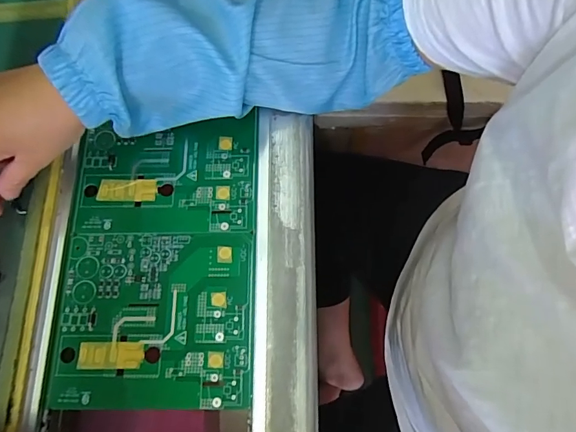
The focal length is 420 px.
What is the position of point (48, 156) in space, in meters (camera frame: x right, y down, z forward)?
(-0.186, -0.046, 0.327)

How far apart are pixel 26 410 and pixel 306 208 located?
0.901ft

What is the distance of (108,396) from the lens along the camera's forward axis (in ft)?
1.086

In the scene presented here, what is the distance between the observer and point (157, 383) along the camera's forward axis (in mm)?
331

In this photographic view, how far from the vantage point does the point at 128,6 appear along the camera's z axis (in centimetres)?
29.8

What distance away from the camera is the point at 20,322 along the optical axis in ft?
1.120

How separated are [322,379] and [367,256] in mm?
399

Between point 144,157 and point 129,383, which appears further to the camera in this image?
point 144,157

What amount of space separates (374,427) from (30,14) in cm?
63.4

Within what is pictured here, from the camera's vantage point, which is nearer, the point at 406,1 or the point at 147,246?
the point at 406,1

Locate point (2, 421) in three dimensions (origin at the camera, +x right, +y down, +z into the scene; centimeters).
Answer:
(-21.7, 15.6, 31.8)

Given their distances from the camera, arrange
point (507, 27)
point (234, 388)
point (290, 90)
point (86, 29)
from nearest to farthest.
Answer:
point (507, 27) → point (86, 29) → point (234, 388) → point (290, 90)

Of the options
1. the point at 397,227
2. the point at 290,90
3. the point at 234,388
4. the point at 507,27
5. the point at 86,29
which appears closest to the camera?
the point at 507,27

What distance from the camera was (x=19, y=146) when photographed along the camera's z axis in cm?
31.1

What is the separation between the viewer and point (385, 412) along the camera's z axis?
1.833 ft

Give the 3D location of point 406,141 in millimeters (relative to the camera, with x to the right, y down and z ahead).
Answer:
(210, -133, 747)

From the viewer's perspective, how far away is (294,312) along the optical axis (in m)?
0.328

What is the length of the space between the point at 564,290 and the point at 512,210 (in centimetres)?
7.3

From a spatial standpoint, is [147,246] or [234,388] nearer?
[234,388]

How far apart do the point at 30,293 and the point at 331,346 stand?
0.598m

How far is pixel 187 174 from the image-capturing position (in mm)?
385

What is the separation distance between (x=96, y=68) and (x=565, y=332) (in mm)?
330

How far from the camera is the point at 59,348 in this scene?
34.7 centimetres
